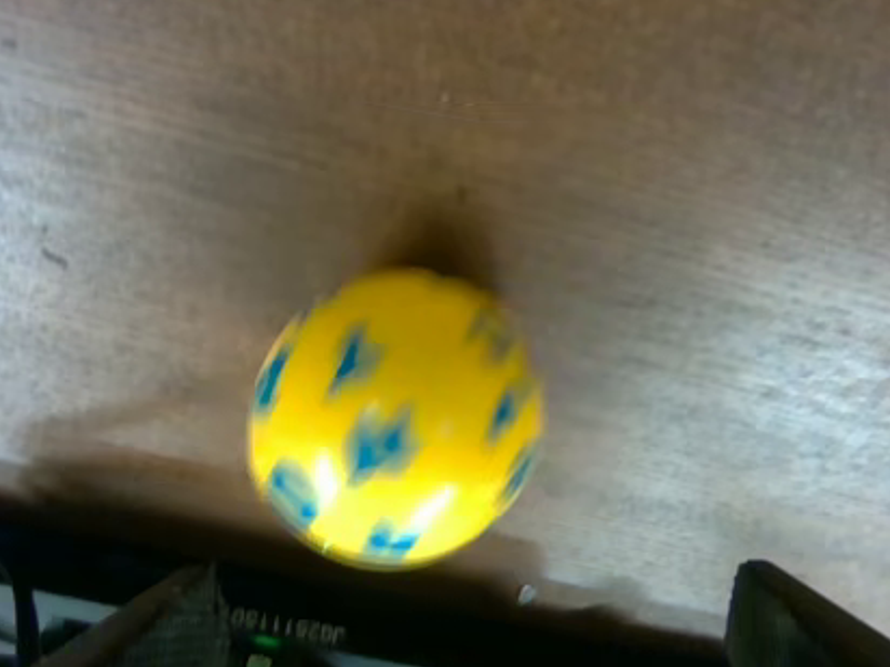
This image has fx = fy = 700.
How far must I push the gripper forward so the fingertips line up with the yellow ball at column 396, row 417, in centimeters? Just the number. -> 4.4
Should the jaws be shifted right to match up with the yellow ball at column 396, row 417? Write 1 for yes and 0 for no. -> 0
